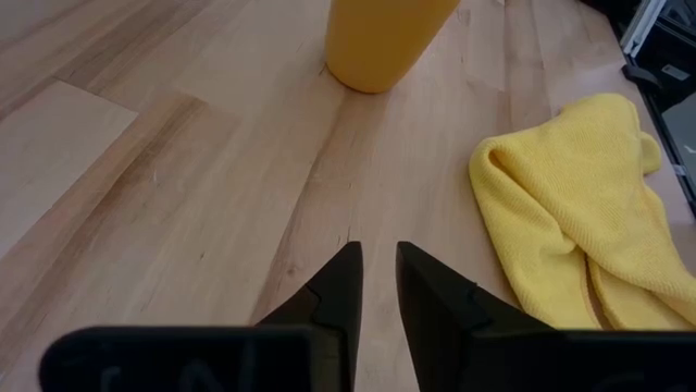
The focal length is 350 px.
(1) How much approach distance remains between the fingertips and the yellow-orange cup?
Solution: 5.3 inches more.
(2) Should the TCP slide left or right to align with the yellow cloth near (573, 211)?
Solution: It's right for the yellow cloth.
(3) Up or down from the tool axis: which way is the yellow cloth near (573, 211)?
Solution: Go down.
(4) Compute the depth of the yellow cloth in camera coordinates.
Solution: Estimated at 8.6 inches.
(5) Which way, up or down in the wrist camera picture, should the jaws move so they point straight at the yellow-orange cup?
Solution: Needs to go up.
